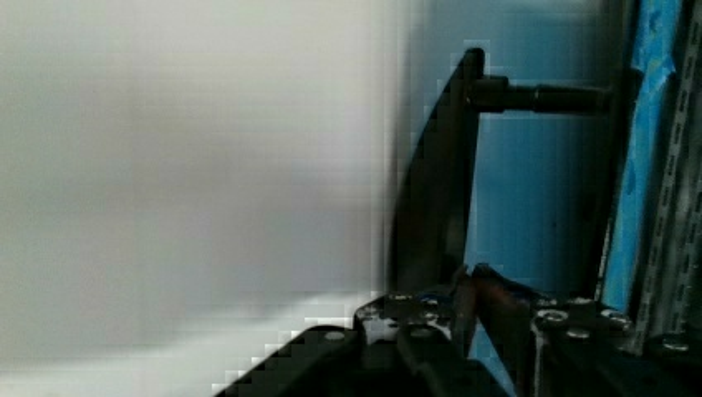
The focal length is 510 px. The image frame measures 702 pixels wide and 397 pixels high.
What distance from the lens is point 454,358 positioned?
88 millimetres

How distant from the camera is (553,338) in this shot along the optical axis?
0.121m

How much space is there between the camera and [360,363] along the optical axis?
0.352 ft

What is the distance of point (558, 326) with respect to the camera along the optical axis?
120 mm

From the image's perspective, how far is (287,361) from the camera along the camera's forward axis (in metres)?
0.098

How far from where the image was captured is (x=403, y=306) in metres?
0.129

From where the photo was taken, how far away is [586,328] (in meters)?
0.114
